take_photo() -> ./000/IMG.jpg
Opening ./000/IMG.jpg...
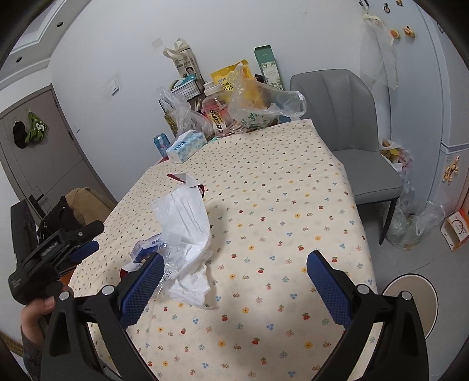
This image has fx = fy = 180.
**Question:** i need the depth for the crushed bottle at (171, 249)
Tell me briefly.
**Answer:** Roughly 9.6 inches from the viewpoint.

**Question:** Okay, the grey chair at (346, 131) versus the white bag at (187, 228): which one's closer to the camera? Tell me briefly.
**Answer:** The white bag is nearer the lens.

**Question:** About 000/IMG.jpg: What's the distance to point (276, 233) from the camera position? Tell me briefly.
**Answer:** Maybe 9.6 inches.

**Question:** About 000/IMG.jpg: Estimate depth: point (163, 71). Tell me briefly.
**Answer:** Maybe 34.0 inches.

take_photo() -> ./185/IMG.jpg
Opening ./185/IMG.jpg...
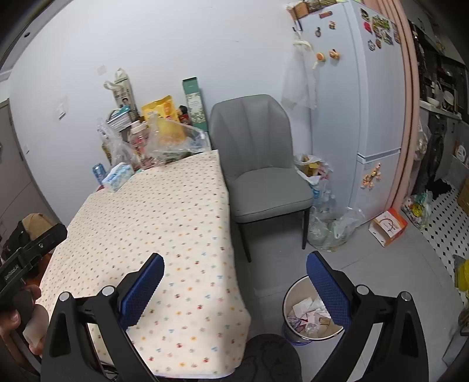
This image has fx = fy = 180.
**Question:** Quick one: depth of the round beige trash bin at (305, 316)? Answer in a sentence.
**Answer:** The round beige trash bin at (305, 316) sits about 23.1 inches away.

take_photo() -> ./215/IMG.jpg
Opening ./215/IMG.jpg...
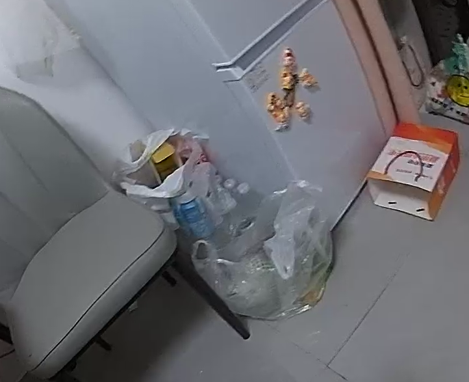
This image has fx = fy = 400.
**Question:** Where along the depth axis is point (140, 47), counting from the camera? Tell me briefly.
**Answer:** 37.0 inches, roughly.

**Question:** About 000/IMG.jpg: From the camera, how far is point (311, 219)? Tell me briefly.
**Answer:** Point (311, 219) sits about 9.3 inches away.

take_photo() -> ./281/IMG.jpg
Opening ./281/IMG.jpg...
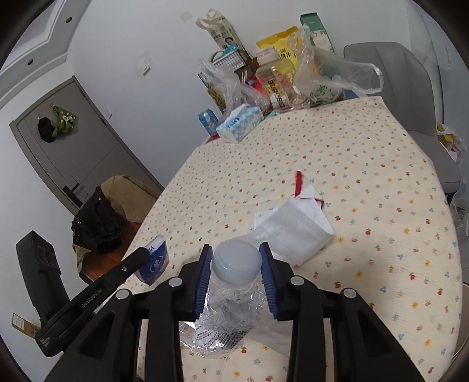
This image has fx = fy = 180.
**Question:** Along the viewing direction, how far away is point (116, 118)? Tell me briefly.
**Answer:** It's about 51.7 inches away.

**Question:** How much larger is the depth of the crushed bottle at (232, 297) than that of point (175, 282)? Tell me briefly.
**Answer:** It's 1.9 inches deeper.

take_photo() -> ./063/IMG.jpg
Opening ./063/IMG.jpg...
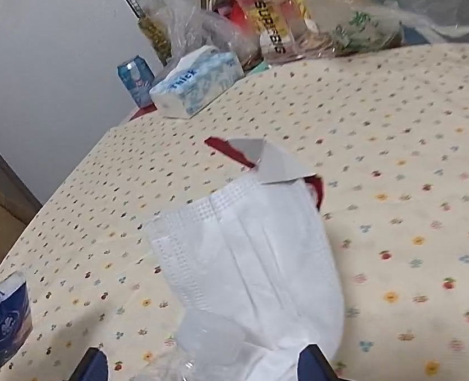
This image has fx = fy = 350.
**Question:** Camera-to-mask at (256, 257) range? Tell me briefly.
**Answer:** Depth: 6.7 inches.

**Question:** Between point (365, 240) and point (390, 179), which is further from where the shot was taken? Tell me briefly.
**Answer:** Point (390, 179) is the more distant one.

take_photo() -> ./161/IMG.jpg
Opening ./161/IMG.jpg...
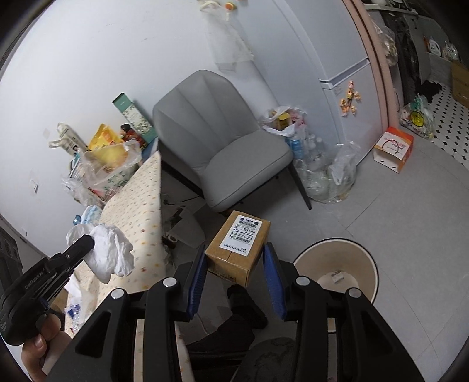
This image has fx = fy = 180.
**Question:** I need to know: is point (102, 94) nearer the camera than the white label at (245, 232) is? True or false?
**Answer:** false

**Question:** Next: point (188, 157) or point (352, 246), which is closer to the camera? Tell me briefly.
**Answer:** Point (352, 246), by the look of it.

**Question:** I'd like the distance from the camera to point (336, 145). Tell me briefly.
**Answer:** That's 33.7 inches.

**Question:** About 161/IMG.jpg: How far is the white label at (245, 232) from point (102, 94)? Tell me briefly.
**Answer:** I get 46.8 inches.

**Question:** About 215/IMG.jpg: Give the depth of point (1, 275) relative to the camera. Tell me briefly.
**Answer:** Depth: 35.5 inches.

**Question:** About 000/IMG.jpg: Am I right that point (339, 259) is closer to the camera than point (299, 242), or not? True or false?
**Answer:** true

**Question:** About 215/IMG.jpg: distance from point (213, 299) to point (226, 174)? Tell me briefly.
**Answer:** It's about 16.3 inches.

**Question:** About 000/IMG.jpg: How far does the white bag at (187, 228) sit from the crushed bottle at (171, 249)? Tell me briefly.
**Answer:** 1.7 inches or so.

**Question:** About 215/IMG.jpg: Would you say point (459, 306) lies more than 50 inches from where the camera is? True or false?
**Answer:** false

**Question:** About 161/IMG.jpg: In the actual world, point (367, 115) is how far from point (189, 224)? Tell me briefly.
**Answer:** Best guess: 52.1 inches.

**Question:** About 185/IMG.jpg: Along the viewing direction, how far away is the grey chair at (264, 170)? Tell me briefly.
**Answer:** The camera is 43.3 inches from the grey chair at (264, 170).

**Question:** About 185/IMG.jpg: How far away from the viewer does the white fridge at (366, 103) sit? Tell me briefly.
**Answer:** The depth is 22.7 inches.

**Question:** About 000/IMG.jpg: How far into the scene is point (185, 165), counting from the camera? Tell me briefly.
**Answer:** It's roughly 23.1 inches from the lens.

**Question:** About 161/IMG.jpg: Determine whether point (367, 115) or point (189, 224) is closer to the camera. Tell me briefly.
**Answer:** Point (367, 115) is nearer the lens.

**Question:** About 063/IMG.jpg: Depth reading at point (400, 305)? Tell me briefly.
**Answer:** Looks like 6.8 inches.

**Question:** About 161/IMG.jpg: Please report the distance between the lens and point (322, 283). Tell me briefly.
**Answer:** Estimated at 21.2 inches.

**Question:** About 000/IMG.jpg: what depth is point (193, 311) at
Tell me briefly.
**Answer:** The camera is 7.5 inches from point (193, 311).

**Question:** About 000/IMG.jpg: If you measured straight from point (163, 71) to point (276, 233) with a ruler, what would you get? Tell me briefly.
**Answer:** 46.6 inches or so.

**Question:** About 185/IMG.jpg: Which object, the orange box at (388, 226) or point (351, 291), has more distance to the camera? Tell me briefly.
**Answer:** I'd go with the orange box at (388, 226).

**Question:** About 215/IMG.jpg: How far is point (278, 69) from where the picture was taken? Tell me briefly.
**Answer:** It's roughly 35.0 inches from the lens.

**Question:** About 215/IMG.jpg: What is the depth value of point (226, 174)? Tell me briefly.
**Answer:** Looks like 47.0 inches.

